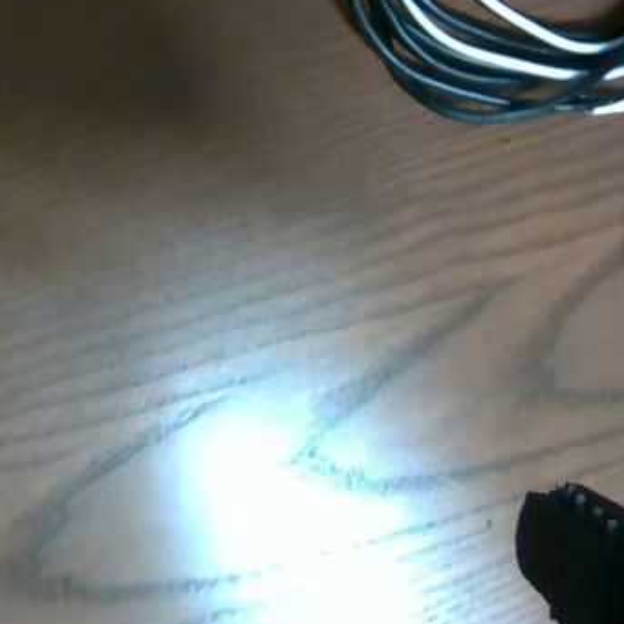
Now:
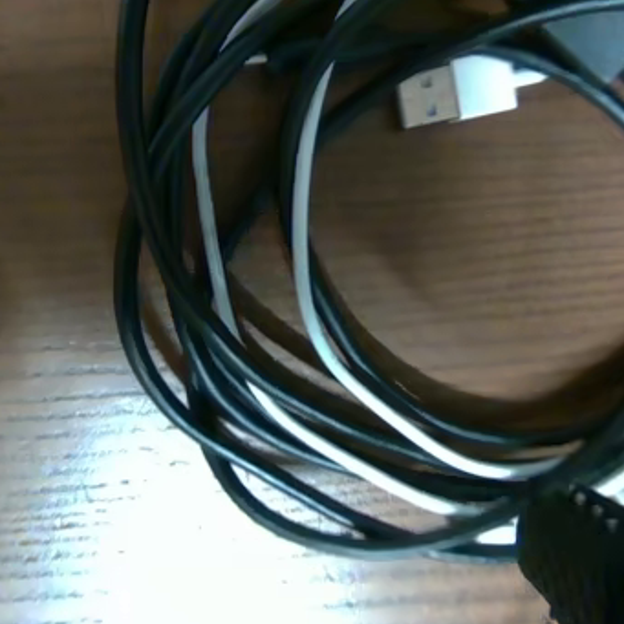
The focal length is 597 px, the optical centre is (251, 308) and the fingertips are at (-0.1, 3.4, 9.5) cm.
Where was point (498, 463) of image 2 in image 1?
[593, 42]
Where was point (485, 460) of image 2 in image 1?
[585, 41]
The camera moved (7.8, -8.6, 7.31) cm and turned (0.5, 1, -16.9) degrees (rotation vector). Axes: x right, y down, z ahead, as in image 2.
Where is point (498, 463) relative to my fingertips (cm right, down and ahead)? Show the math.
In image 1: (593, 42)
Lens distortion: small
Corrected for the turn = (593, 42) rotated by (-0.5, -1, 16.9) degrees = (639, 159)
Shift in y = 159 − 463 = -304 px
Pixels from centre = 159 − 308 = -149 px
Depth = (focal length × move down − pixels from centre × move ahead) / shift = (597 × (-8.6) − (-149) × 7.31) / (-304) = (-5134.2 − (-1089.19)) / (-304) = -4045.01 / (-304) = 13.3 cm
Right of the camera = (x − centre x) × depth / focal length = (498 − 251) × 13.3 / 597 = 5.5 cm
Down from the camera = (y − centre y) × depth / focal length = (463 − 308) × 13.3 / 597 = 3.5 cm
From the fingertips = (right, down, depth) − fingertips = (5.5, 3.5, 13.3) − (-0.1, 3.4, 9.5) = (5.6, 0.1, 3.8) cm
Between the fingers? no
